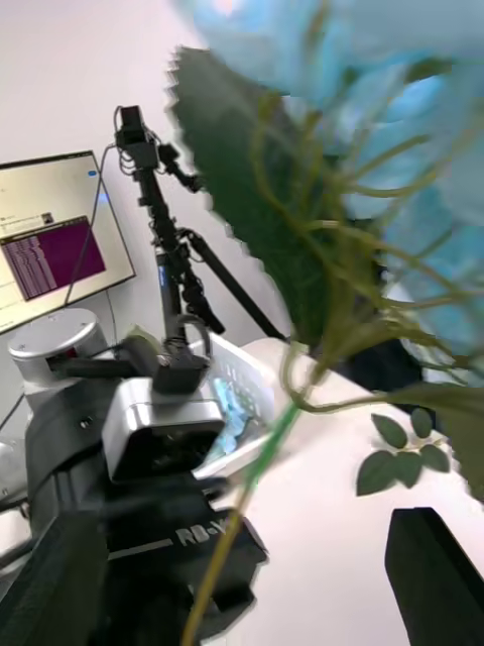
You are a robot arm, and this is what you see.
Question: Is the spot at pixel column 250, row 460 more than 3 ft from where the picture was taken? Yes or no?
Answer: no

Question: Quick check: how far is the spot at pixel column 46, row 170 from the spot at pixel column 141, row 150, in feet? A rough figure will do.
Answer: I get 3 ft.

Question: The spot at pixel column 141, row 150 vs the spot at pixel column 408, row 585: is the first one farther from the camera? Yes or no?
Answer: yes

